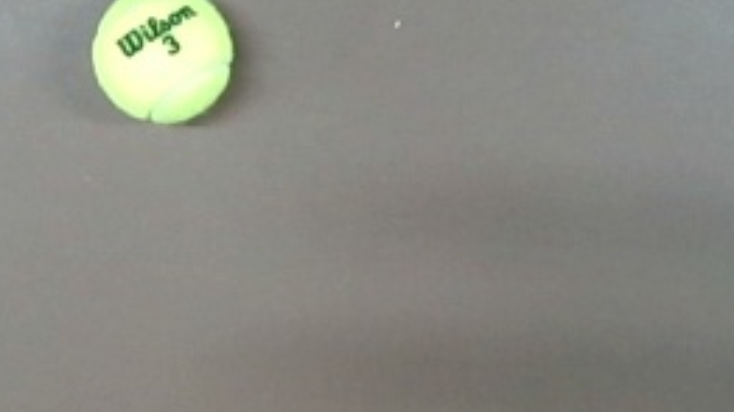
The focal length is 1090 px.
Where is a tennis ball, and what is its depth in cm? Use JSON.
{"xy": [161, 51], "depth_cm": 51.3}
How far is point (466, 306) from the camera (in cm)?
59.2
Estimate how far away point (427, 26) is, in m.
0.573
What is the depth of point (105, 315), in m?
0.592
